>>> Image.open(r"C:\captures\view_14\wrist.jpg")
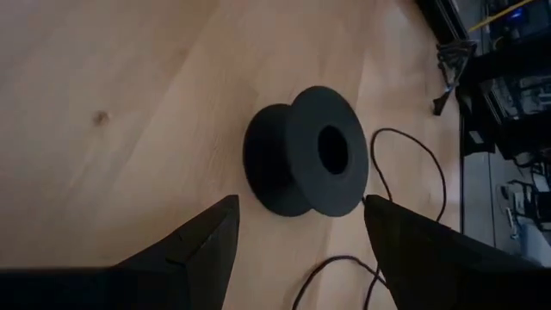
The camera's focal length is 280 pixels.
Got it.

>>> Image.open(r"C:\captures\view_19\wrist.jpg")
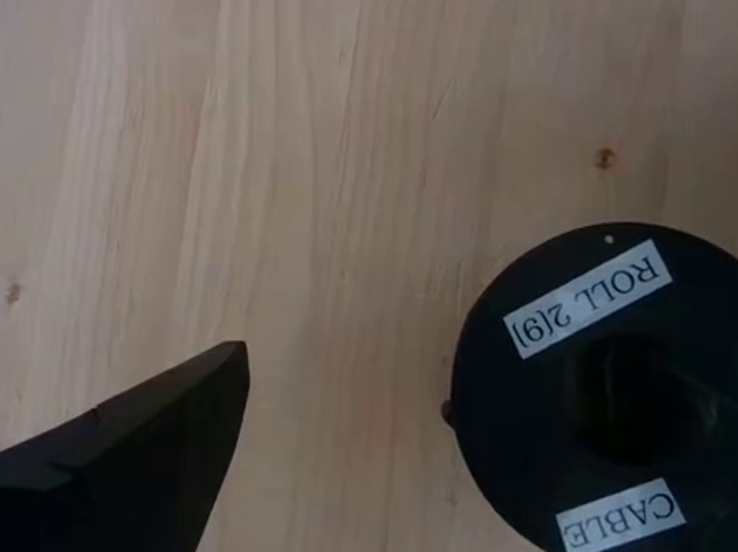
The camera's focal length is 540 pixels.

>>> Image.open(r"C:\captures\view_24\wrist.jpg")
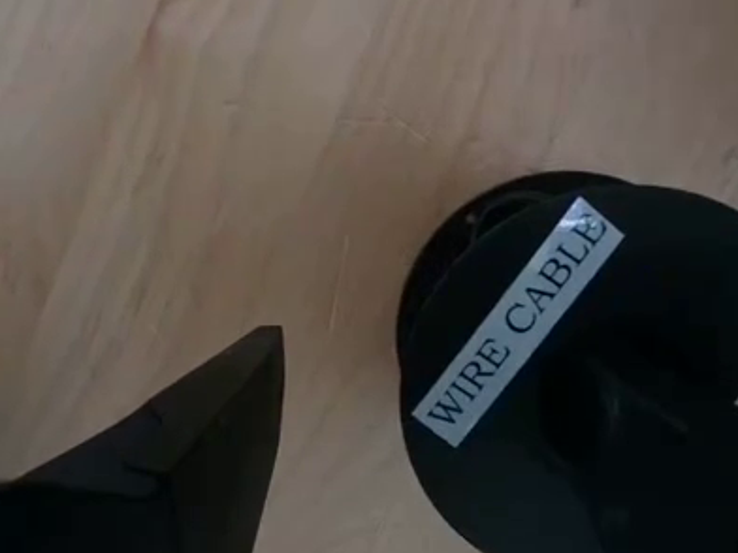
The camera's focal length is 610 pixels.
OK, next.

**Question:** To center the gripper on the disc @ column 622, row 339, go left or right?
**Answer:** right

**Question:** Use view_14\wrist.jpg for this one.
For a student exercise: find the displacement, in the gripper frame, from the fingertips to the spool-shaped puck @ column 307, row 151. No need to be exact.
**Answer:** 0 inches right, 1 inch up, 1 inch forward

